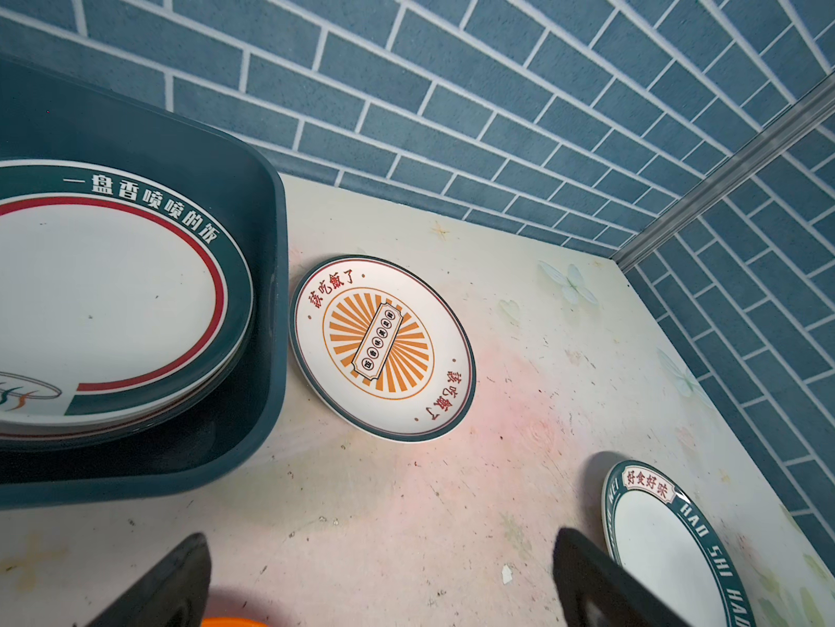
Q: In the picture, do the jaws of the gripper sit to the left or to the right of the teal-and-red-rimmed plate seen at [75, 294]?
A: right
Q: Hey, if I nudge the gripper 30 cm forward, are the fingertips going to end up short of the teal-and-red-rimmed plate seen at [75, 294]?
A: no
